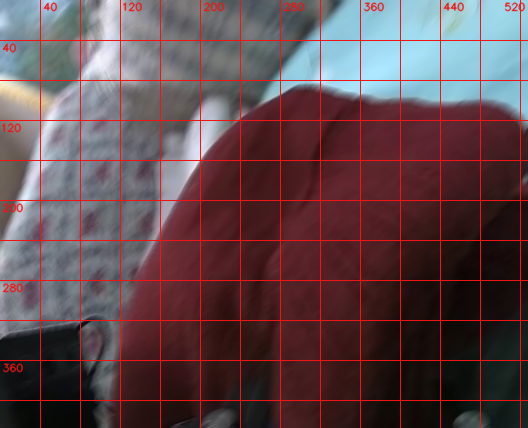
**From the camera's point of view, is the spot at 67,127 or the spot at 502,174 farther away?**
the spot at 67,127

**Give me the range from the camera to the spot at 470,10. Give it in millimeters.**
209 mm

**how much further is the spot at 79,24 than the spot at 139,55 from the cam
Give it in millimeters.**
339 mm

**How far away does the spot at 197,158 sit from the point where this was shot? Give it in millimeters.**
629 mm

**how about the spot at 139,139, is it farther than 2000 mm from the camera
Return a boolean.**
false

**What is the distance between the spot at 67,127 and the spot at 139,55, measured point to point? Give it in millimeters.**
279 mm

